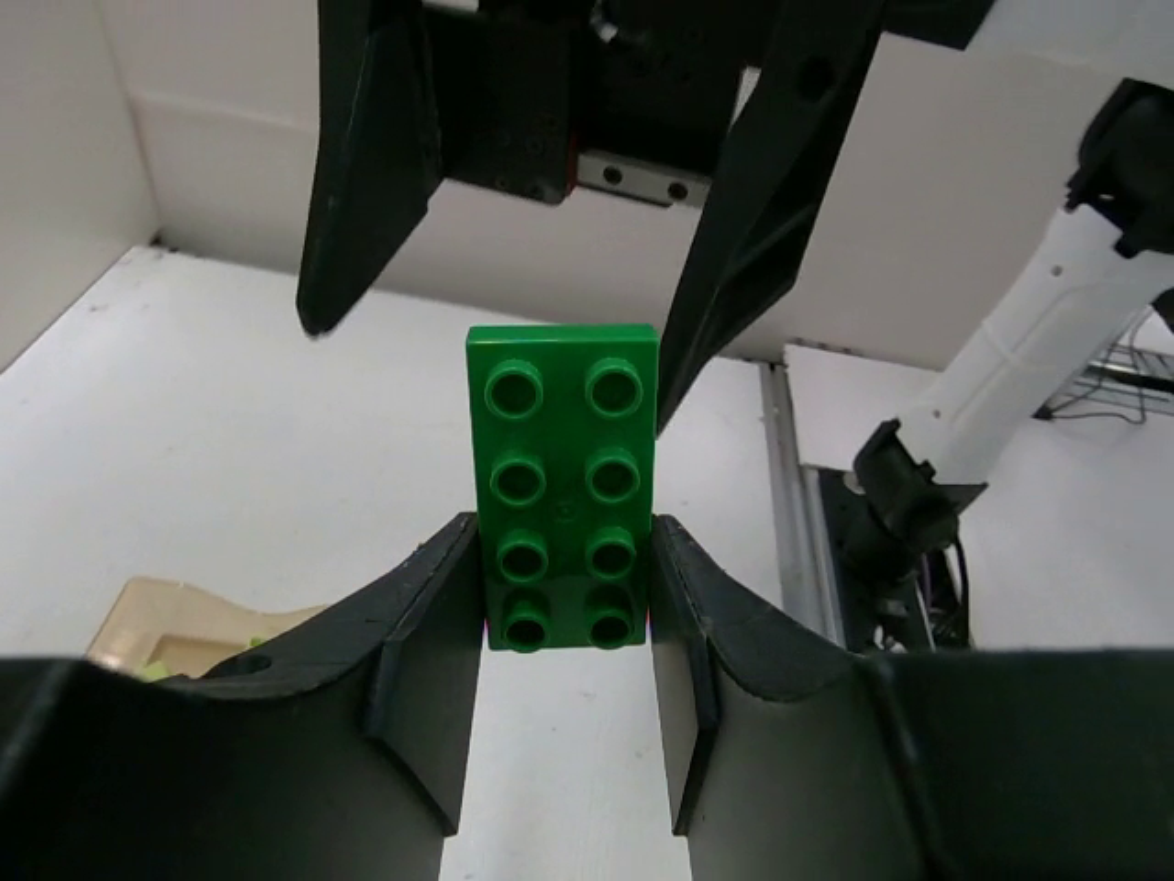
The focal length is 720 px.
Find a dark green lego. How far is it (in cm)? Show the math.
Location: (560, 395)
Endpoints: (476, 489), (653, 486)
Apparent size = sqrt((653 - 476)**2 + (489 - 486)**2) = 177 px
Physical size ~ 3.1 cm
Depth = focal length * physical size / apparent size = 720 * 3.1 / 177 = 12.6 cm
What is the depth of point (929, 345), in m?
0.828
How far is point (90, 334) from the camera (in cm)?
67.1
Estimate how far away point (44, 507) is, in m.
0.542
